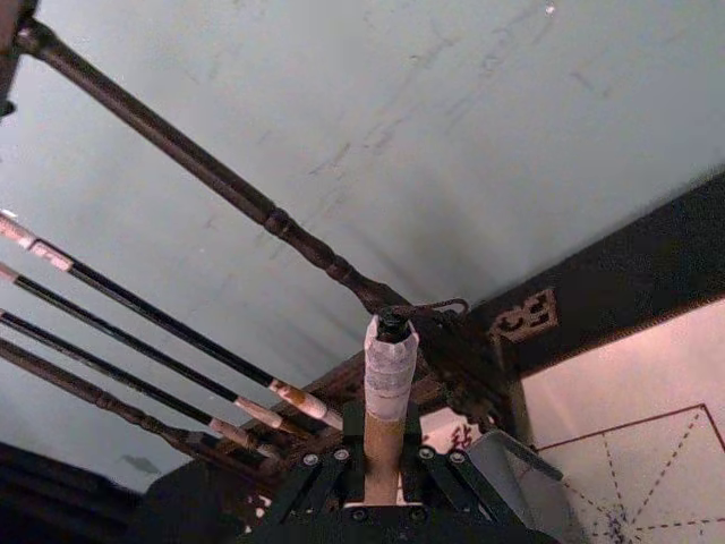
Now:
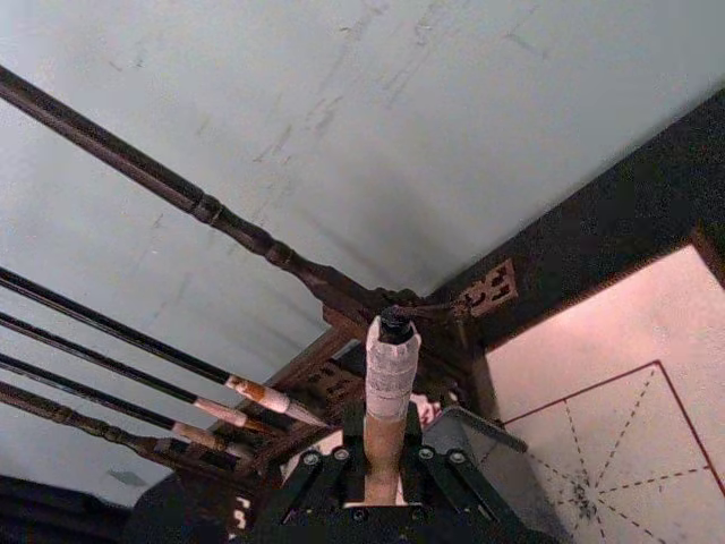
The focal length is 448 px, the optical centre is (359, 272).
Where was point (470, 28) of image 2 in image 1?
[536, 64]
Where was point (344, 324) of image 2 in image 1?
hidden
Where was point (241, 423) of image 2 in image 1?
[277, 425]
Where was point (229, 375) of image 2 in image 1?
[272, 379]
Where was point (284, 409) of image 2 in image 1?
[321, 416]
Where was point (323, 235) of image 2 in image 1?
[367, 248]
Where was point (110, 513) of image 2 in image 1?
[122, 497]
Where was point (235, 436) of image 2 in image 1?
[267, 437]
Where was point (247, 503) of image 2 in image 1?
[268, 502]
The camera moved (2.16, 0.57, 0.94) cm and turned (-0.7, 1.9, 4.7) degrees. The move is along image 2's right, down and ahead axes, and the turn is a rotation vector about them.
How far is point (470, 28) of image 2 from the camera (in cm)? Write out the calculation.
In image 1: (536, 64)
Lens distortion: small
Without the rotation = (536, 64) rotated by (0.7, -1.9, -4.7) degrees = (502, 47)
Parallax in x = 502 - 470 = 32 px
Pixels from centre = 502 - 359 = 143 px
Depth = (focal length * move right - pixels from centre * move ahead) / parallax = (448 * 2.16 - 143 * 0.94) / 32 = (967.68 - 134.42) / 32 = 833.26 / 32 = 26.0 cm
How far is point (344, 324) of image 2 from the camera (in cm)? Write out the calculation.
In image 1: hidden, so can't triangulate
Estimated depth ~ 25.2 cm
